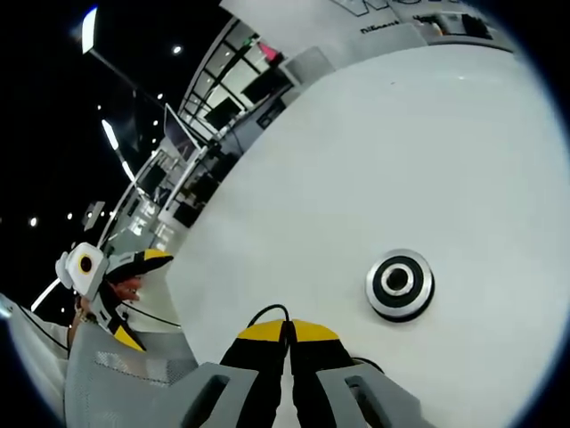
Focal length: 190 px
Let me know the depth of the spot at pixel [313, 91]. (in millimetres) Answer in JSON.
Answer: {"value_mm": 641}
I want to know how far the spot at pixel [279, 304] is from the camera. (in millimetres) Answer in JSON.
Answer: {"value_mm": 158}
From the camera's point of view, is the spot at pixel [215, 267] or the spot at pixel [298, 229] farther away? Answer in JSON.
Answer: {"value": "spot at pixel [215, 267]"}
In this picture, how far from the camera is the spot at pixel [147, 255]? (in millimetres) Answer in JSON.
Answer: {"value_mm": 229}
Does the spot at pixel [372, 94] or the spot at pixel [187, 88] sit farther from the camera? Answer in JSON.
Answer: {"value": "spot at pixel [187, 88]"}
need distance the spot at pixel [372, 94] to the spot at pixel [279, 304]
(in millimetres) Answer in JSON.
Answer: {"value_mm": 421}
